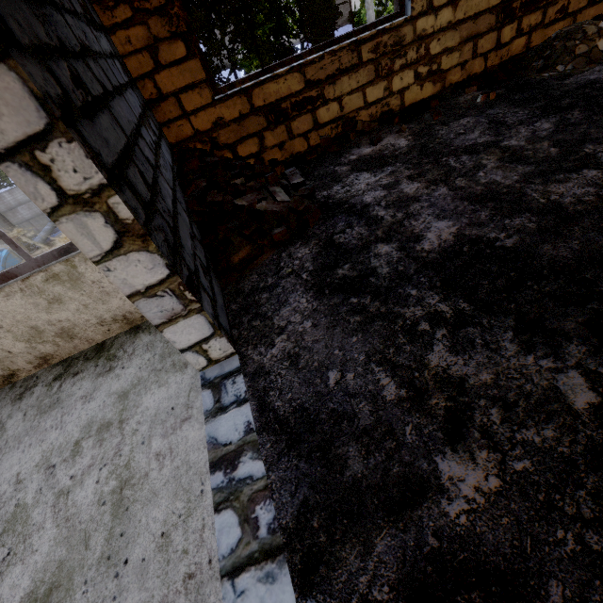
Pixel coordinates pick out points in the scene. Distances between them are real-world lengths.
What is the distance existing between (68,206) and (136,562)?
5.56 ft

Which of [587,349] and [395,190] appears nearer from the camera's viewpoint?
[587,349]

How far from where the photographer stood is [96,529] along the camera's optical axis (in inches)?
63.9

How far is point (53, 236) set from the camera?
1728 centimetres

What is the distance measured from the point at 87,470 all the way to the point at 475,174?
12.9 ft

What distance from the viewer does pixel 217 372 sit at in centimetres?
212

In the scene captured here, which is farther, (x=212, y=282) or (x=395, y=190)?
(x=395, y=190)

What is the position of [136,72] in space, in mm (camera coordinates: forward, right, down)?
(3545, -1944, -2697)

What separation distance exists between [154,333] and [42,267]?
95 centimetres

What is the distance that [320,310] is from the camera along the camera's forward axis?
2254 mm

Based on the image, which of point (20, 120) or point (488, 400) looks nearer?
point (20, 120)

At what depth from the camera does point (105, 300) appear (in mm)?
2582

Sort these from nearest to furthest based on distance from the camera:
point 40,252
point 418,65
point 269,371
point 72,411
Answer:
point 269,371, point 72,411, point 418,65, point 40,252

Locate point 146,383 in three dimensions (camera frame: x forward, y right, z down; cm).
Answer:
(226, -116, 62)

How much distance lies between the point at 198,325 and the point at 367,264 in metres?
1.39

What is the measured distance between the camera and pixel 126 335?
2754 mm

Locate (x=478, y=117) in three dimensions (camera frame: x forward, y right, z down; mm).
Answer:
(3783, 2217, -2311)

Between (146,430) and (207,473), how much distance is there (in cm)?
60

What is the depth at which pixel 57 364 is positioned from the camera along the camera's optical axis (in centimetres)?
276

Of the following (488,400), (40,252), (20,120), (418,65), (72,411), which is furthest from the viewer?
(40,252)

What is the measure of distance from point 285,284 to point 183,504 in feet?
5.42

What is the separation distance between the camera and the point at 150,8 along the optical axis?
328 centimetres

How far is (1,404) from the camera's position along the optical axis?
2.59 meters
